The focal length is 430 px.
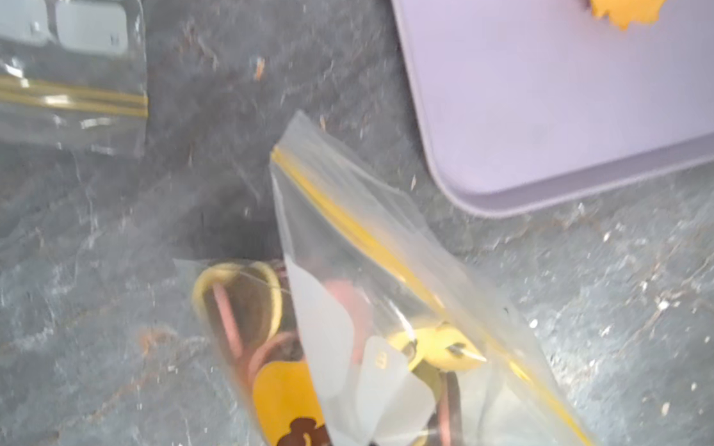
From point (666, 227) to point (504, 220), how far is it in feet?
0.281

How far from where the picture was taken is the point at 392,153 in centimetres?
21.7

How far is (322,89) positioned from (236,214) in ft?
0.236

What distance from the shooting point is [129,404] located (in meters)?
0.218

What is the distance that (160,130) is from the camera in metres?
0.209

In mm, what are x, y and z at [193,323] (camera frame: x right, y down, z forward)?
(-84, 48, 217)

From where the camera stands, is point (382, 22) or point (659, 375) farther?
point (659, 375)

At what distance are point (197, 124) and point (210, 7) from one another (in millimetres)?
52

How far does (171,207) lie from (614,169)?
224 mm

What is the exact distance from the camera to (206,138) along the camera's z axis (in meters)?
0.211

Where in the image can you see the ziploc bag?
(433,283)

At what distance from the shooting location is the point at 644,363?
0.233 metres

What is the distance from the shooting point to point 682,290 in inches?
9.11

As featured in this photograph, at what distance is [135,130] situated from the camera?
0.683ft

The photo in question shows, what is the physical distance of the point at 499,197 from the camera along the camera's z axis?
220 mm

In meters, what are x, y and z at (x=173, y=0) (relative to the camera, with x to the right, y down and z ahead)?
(-0.088, -0.100, 0.205)
